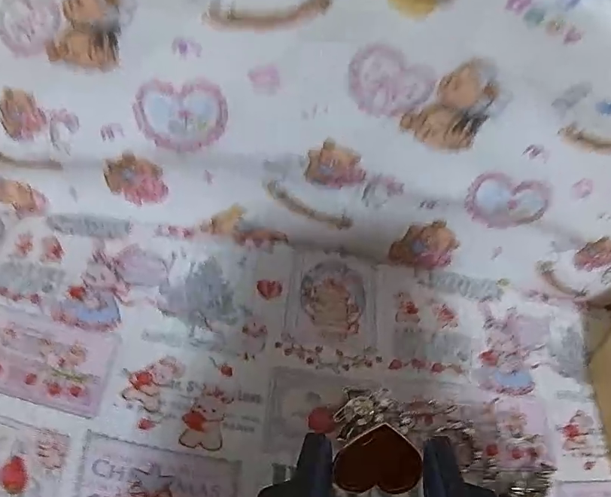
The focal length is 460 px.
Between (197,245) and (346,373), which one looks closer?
(346,373)

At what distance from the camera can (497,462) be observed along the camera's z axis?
0.481 ft

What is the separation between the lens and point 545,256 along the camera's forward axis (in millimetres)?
195

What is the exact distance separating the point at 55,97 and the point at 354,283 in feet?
0.483

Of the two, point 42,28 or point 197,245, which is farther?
point 197,245

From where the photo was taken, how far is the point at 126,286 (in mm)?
179

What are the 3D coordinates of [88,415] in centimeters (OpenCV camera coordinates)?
(-7.6, 5.3, 13.9)

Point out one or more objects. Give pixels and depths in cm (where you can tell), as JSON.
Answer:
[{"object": "printed cloth", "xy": [150, 128], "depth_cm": 16.7}, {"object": "silvery chain", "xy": [375, 412]}, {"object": "heart pendant", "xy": [377, 464], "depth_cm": 13.1}]

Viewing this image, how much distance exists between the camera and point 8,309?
16.1 centimetres

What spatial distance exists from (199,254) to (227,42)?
9.0cm

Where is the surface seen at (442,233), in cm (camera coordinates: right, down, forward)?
(5.9, -0.7, 19.4)

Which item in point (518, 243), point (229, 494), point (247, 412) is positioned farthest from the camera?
point (518, 243)

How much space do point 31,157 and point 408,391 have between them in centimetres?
18.7

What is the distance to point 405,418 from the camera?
0.510ft

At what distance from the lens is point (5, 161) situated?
177mm

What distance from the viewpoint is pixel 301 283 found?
7.58 inches

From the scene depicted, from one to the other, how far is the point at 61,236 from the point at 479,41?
0.185 m

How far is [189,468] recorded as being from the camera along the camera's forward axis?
0.438ft
